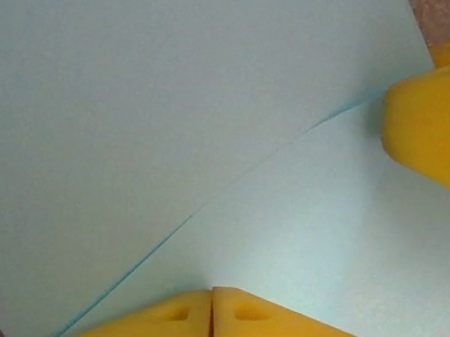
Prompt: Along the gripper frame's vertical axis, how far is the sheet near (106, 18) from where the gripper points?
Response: Up by 5.5 centimetres.

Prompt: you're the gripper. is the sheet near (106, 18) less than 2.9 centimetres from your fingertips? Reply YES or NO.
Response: NO.

